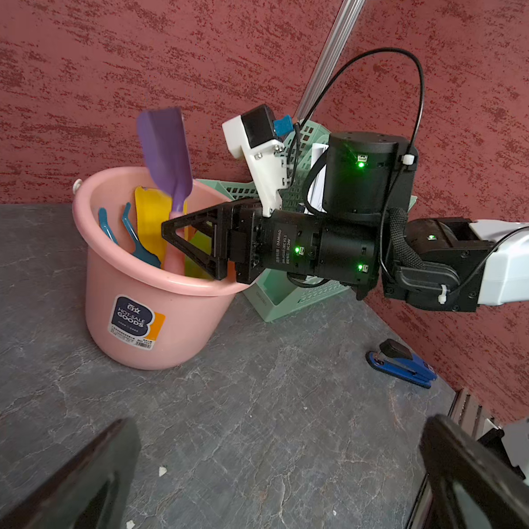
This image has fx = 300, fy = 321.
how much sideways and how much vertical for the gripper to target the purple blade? 0.118 metres to the left and 0.016 metres up should do it.
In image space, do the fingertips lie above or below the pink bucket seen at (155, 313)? In the 2D image, the fingertips are below the pink bucket seen at (155, 313).
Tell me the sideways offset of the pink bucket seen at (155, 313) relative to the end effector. Around 0.129 metres to the left.
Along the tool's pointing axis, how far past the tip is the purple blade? 0.272 metres.
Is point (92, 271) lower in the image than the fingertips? No.
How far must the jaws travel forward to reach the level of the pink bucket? About 0.193 metres along the axis.
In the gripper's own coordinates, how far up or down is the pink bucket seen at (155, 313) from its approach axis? The up/down offset of the pink bucket seen at (155, 313) from the tool axis, in the gripper's frame, is 0.096 metres down.
